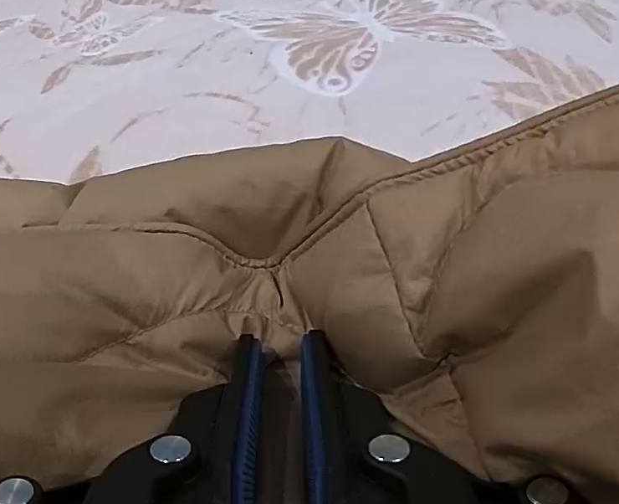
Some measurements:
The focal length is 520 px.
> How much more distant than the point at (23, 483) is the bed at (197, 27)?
21.2 cm
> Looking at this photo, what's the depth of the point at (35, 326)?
10.7 cm
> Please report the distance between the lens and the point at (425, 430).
10.0 cm
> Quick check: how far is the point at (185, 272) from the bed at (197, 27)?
20.8 cm
